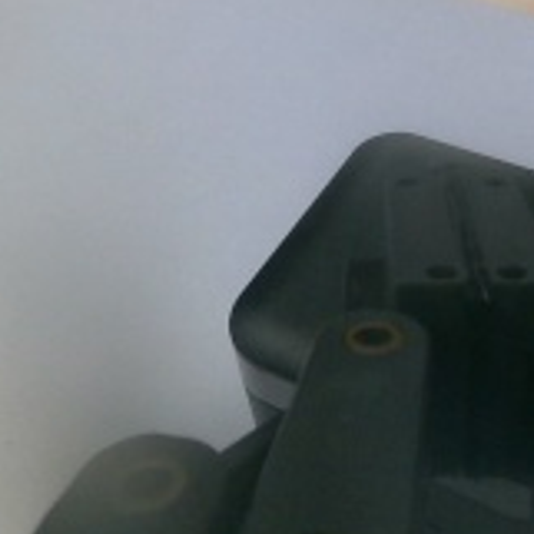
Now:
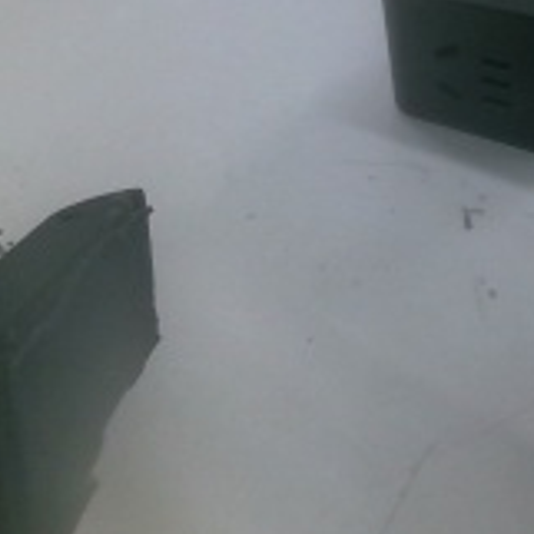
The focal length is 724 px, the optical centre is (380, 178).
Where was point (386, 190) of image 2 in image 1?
out of view
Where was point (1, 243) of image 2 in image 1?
out of view
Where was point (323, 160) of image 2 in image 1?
out of view
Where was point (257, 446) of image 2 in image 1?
out of view
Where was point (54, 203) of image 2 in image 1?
out of view
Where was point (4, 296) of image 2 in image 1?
on the gripper
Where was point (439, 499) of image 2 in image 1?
out of view
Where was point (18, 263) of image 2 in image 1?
on the gripper
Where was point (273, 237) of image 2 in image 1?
out of view
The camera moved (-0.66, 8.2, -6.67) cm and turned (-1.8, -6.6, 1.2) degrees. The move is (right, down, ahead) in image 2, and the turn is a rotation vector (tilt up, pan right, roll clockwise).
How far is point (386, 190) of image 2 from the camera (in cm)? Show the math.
Same point in image 1: out of view, so can't triangulate
Depth by eye ~ 19.8 cm
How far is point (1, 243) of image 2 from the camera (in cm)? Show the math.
Same point in image 1: out of view, so can't triangulate
Depth by eye ~ 20.0 cm
